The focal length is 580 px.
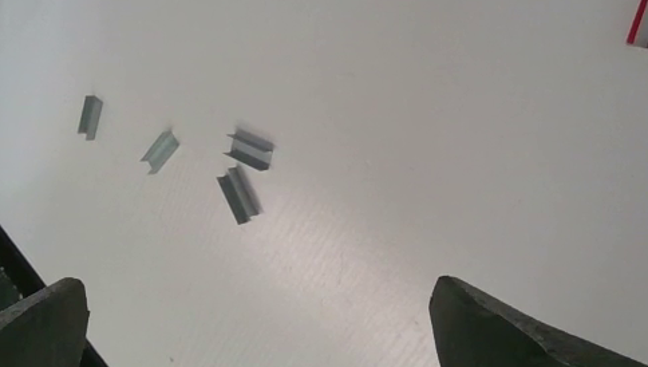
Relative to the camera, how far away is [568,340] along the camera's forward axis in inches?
4.06

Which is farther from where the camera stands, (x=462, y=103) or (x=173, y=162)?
(x=173, y=162)

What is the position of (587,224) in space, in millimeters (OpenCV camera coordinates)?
(115, 19, 266)

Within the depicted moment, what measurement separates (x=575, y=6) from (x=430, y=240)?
4.93 inches

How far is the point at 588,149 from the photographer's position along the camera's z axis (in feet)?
0.866

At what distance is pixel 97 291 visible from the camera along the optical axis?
18.78 inches

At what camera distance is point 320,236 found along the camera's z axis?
34.5 cm

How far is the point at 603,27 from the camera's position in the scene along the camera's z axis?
25.7cm

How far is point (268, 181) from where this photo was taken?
14.27 inches

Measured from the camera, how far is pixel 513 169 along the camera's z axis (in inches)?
11.08

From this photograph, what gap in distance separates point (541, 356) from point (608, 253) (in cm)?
19.0

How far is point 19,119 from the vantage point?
0.518 m

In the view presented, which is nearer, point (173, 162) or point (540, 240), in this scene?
point (540, 240)

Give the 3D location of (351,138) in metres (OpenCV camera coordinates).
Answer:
(0.014, -0.025, 0.327)

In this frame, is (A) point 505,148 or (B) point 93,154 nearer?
(A) point 505,148

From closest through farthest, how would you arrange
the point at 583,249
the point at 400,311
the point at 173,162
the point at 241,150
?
the point at 583,249 < the point at 400,311 < the point at 241,150 < the point at 173,162

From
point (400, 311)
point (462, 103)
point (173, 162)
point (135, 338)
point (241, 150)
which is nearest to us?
point (462, 103)

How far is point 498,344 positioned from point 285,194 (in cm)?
25.3

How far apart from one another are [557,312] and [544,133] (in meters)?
0.083

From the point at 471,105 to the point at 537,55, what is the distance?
0.116 feet

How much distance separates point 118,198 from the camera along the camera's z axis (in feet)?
1.465

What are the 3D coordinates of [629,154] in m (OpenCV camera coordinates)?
(0.127, -0.011, 0.255)

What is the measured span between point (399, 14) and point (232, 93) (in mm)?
121
